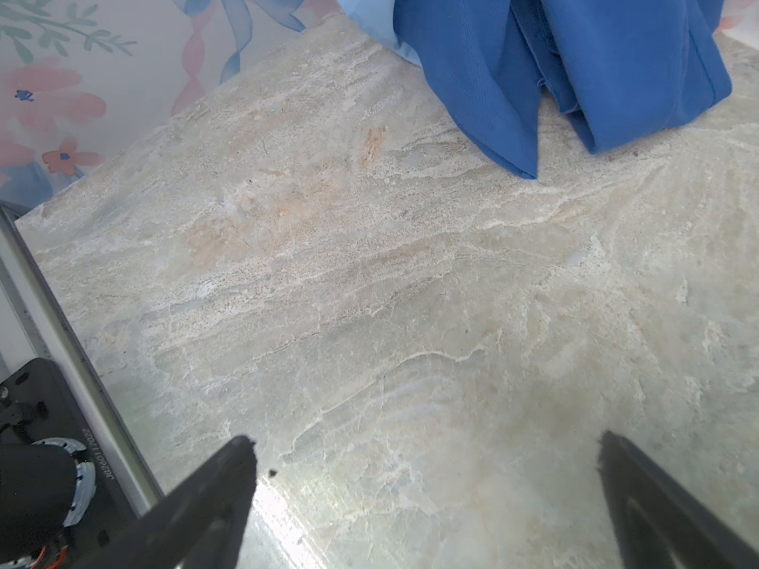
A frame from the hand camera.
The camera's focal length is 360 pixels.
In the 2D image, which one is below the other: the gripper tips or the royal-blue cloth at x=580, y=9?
the gripper tips
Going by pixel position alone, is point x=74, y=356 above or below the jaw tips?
above
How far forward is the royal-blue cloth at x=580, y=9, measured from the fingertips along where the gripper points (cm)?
about 31.7cm
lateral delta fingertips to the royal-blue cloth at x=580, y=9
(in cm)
right 13.9cm
